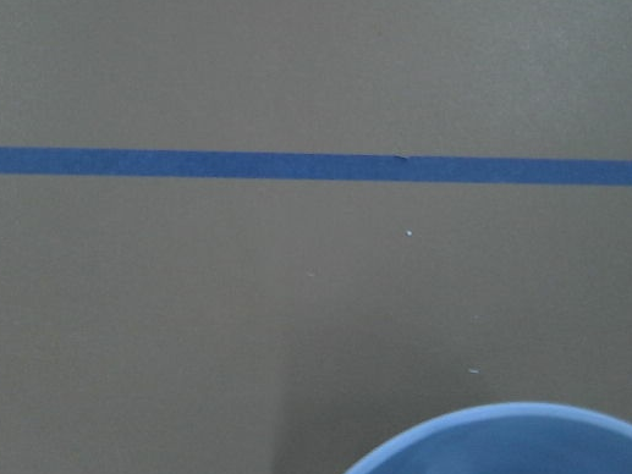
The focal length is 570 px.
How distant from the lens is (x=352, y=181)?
20.6 cm

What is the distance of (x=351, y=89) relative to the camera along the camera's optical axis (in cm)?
21.5

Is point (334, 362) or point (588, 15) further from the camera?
point (588, 15)

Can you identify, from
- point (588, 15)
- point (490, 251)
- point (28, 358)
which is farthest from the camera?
point (588, 15)

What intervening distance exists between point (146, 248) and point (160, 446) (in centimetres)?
6.5

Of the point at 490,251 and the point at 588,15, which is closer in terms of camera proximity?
the point at 490,251

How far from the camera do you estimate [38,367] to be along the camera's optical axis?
18.2cm

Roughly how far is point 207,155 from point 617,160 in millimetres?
154

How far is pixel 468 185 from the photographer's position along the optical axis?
0.685ft

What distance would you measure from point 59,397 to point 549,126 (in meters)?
0.198

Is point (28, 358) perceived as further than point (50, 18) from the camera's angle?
No

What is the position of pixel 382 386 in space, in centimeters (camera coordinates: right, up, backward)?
(2.2, -5.0, -18.9)

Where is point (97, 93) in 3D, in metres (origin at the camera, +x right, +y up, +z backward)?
(-0.079, 0.052, -0.206)

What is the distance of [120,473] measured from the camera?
0.577 ft

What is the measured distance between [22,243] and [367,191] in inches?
4.72

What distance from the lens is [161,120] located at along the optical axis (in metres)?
0.206

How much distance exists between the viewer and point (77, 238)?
0.193 m

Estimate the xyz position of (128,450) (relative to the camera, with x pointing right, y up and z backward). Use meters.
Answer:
(-0.060, -0.068, -0.178)

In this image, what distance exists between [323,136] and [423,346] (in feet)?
0.274

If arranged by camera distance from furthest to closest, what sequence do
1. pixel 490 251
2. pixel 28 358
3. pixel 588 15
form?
pixel 588 15 > pixel 490 251 > pixel 28 358

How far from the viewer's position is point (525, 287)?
201mm

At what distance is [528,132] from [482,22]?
4.8cm

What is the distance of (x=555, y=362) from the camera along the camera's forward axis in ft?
0.641
